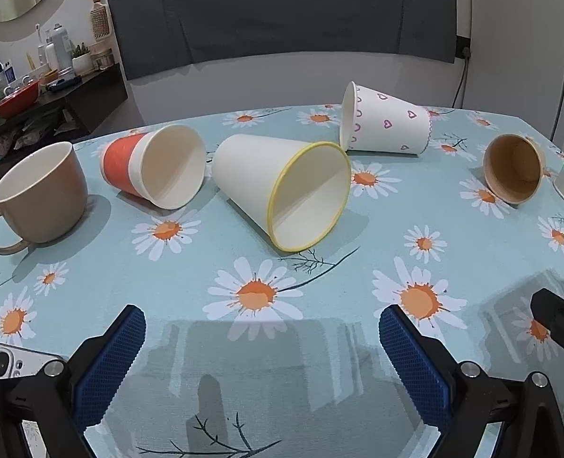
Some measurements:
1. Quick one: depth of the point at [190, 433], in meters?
0.114m
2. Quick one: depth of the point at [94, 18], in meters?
0.596m
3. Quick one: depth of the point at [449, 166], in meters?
0.284m
